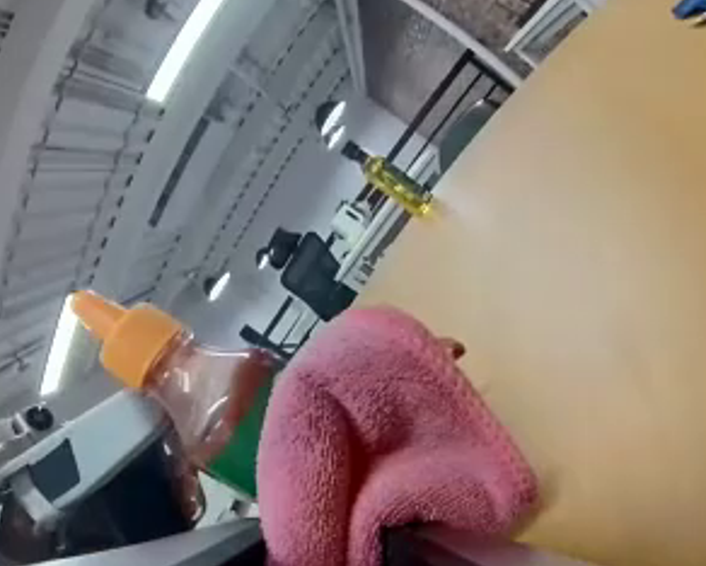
What's the camera's distance to the bottle @ column 180, row 388? Reply in plain English.
Answer: About 12.8 centimeters from the camera.
Camera-to-pink cloth @ column 351, row 504 range? Reply in plain English.
Answer: I'd say 8.1 centimeters.
How much farther away does the surface at column 284, row 88 sit than the surface at column 54, row 279? Reply in plain English.
Answer: Looks like 150.6 centimeters.
In this picture, how far from the camera is the surface at column 482, row 221? Reply in plain English.
Answer: Maybe 36.8 centimeters.
What's nearer the camera in this picture, the surface at column 513, row 197 or the surface at column 168, row 468? Reply in plain English.
Answer: Going with the surface at column 168, row 468.
Check which of the surface at column 542, row 25 and the surface at column 484, row 214 is farther from the camera. Reply in plain English.
Answer: Probably the surface at column 542, row 25.
